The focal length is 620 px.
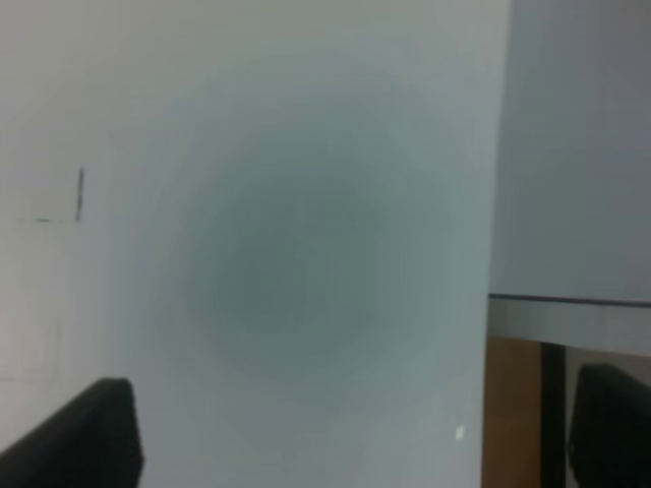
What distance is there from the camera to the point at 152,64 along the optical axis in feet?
1.207

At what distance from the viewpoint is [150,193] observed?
0.366m

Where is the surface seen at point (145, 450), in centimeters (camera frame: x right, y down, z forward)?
(-10.4, 11.8, 35.9)

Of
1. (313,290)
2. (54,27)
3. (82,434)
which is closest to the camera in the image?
(82,434)

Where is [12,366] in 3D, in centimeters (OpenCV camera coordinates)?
(-16.9, 6.5, 33.6)

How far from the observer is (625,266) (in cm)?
41.8

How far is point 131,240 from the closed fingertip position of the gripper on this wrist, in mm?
270

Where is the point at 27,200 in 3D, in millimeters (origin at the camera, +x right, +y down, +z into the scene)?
(-164, -24, 342)

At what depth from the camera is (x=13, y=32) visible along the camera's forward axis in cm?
34.1

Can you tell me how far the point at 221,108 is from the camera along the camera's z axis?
0.382 m

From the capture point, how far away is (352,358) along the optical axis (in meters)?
0.409

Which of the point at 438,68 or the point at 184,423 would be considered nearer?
the point at 184,423

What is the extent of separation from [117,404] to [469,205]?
0.368 m

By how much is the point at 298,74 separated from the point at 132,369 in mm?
209

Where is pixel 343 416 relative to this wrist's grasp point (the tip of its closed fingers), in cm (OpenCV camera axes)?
(0.8, 8.2, 28.5)

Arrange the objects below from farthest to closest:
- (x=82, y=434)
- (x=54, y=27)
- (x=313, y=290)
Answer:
1. (x=313, y=290)
2. (x=54, y=27)
3. (x=82, y=434)

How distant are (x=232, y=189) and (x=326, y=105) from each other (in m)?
0.085

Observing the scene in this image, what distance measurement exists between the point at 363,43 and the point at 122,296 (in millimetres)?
226

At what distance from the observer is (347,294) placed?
410mm

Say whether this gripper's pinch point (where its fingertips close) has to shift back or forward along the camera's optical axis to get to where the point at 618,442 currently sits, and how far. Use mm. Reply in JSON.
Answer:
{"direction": "back", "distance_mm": 20}

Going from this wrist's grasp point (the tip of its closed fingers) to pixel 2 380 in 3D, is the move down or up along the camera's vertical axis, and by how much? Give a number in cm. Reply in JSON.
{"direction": "down", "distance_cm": 4.3}

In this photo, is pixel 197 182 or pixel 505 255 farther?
pixel 505 255

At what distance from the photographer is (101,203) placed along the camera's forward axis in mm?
356

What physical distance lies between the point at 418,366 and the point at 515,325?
0.090 metres

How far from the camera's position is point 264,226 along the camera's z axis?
1.282 ft

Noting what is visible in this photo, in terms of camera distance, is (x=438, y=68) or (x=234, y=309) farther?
(x=438, y=68)

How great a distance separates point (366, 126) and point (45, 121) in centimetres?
19.6
